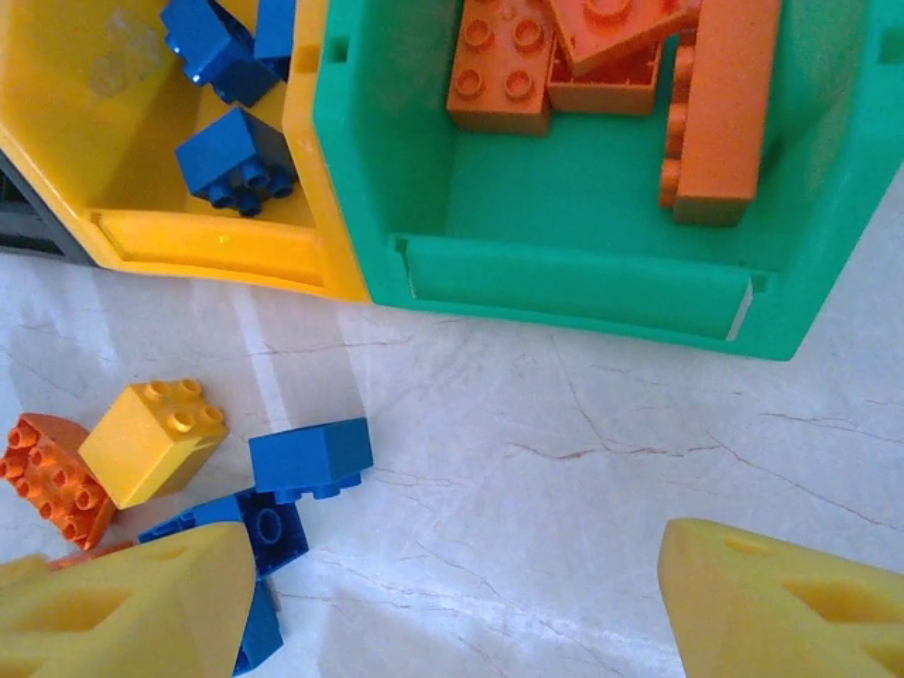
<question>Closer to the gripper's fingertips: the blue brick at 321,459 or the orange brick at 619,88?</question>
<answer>The blue brick</answer>
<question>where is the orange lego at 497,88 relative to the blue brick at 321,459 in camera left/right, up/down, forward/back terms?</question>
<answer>5.8 cm right / 12.0 cm up / 1.0 cm back</answer>
